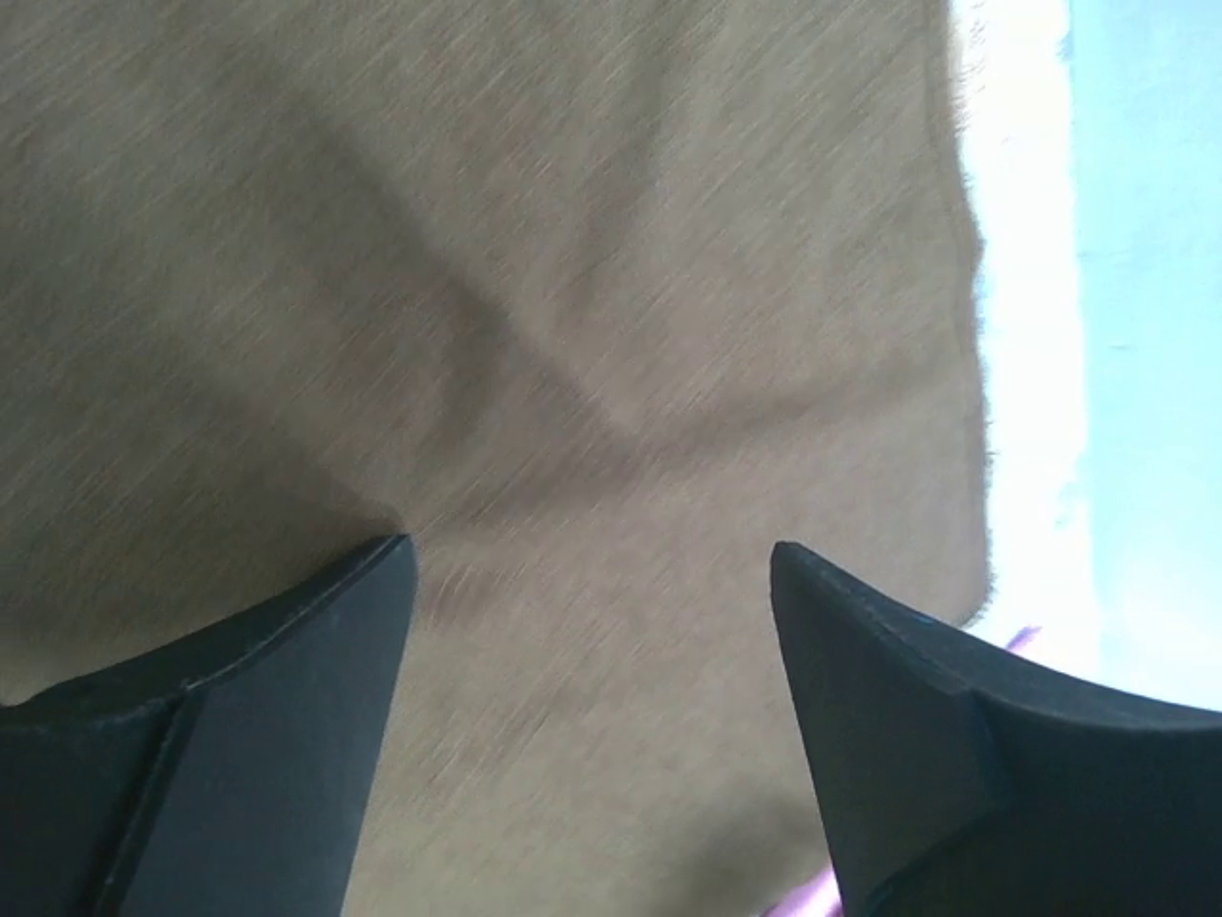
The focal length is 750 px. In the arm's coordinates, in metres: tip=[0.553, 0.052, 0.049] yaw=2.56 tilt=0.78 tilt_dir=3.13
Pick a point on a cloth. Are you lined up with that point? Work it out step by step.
Cloth: pixel (583, 295)
Going straight down, the gripper lands at: (520, 507)
Offset right in the picture ≈ 0.017 m
Offset up in the picture ≈ 0.046 m
Picture right, in the arm's axes = (cos(yaw), sin(yaw)) = (cos(2.56), sin(2.56)) = (-0.836, 0.549)
Picture up, in the arm's axes = (-sin(yaw), cos(yaw)) = (-0.549, -0.836)
Move = offset right × picture right + offset up × picture up = 0.017 × (-0.836, 0.549) + 0.046 × (-0.549, -0.836) = (-0.039, -0.029) m
Target = tip + move = (0.553, 0.052) + (-0.039, -0.029) = (0.514, 0.023) m
Length of the move = √((-0.039)² + (-0.029)²) = 0.049 m
Lined up (within 0.02 m)? 0.049 ≥ 0.02, so no
